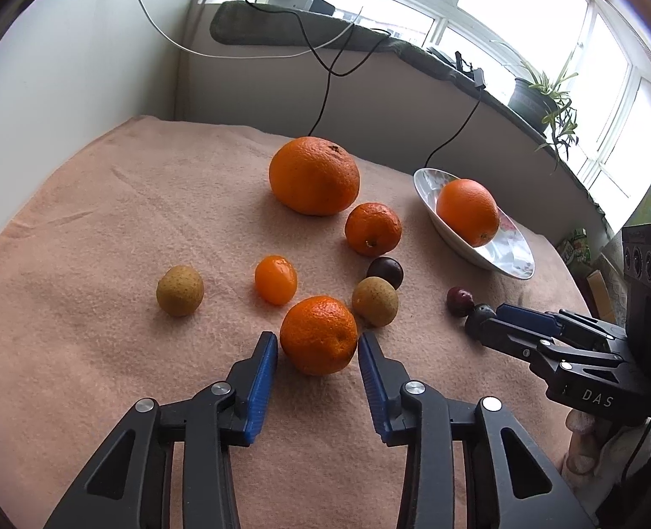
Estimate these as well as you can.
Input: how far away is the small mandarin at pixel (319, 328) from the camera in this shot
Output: approx. 106 millimetres
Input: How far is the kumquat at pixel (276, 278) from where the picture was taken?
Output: approx. 139 millimetres
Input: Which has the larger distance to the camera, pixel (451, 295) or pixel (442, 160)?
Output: pixel (442, 160)
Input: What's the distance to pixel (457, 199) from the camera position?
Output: approx. 216 millimetres
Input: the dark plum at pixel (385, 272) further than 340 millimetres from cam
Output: no
